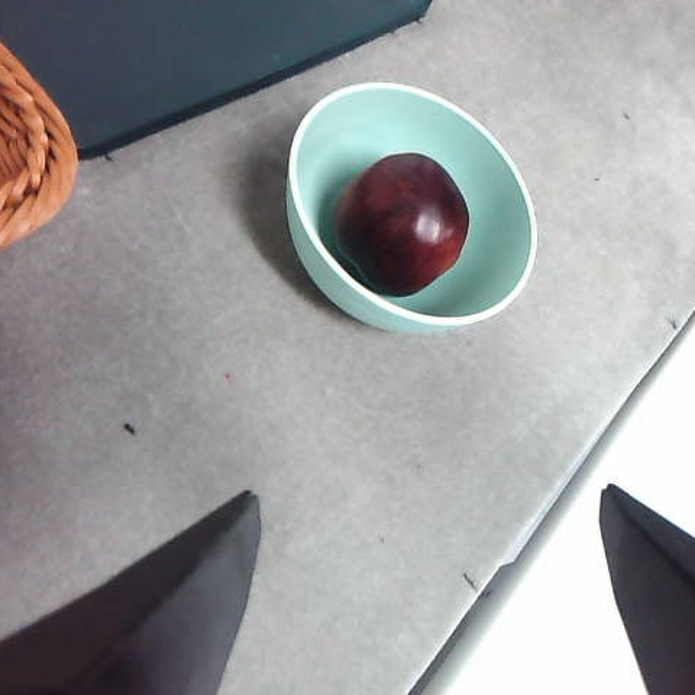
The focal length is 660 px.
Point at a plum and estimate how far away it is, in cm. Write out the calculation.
Pixel: (403, 223)
Edge pixels: (365, 169), (440, 275)
Size in pixels = sqrt((440 - 365)^2 + (275 - 169)^2) = 130 px
Actual size ≈ 5.8 cm
Depth = focal length * actual size / size in pixels = 660 * 5.8 / 130 = 29.4 cm
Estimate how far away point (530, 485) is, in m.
0.333
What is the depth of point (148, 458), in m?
0.257
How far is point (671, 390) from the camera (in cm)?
39.9
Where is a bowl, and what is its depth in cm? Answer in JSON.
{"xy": [497, 290], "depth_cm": 30.7}
